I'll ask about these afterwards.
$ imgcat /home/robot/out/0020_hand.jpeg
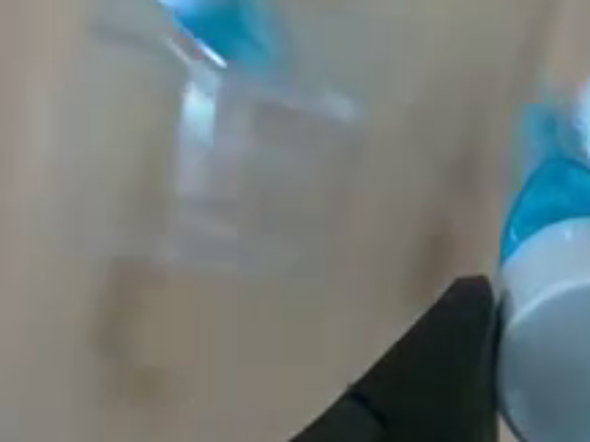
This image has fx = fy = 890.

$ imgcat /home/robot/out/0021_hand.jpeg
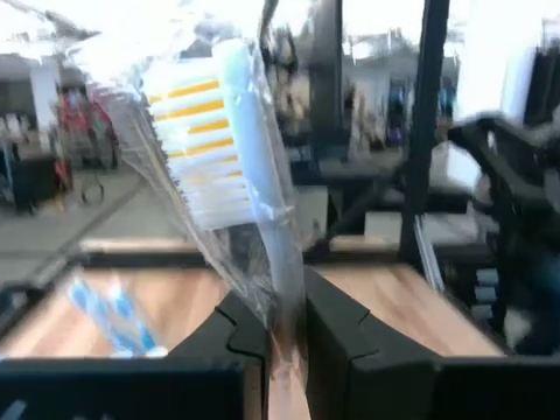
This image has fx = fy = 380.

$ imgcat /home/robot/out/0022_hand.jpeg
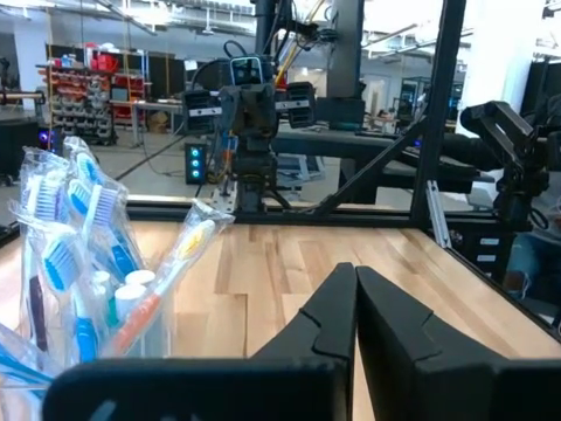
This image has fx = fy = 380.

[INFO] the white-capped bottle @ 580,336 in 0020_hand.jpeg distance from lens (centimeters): 8.6
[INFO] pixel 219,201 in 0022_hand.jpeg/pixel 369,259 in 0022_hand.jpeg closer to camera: pixel 369,259 in 0022_hand.jpeg
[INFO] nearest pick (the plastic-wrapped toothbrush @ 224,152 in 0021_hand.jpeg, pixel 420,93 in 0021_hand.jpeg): plastic-wrapped toothbrush @ 224,152 in 0021_hand.jpeg
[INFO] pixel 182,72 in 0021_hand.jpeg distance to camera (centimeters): 7.1
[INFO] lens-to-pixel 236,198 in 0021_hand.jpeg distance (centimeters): 8.1
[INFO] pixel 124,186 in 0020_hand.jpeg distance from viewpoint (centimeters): 31.0
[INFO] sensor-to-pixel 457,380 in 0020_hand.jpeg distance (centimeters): 7.8
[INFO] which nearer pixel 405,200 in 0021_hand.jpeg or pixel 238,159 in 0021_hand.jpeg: pixel 238,159 in 0021_hand.jpeg
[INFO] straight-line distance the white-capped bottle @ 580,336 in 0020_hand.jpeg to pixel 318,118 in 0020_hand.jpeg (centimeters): 21.4
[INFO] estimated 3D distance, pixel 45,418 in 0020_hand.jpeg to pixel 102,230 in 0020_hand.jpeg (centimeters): 6.3
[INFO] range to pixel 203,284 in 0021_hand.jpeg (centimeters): 71.2
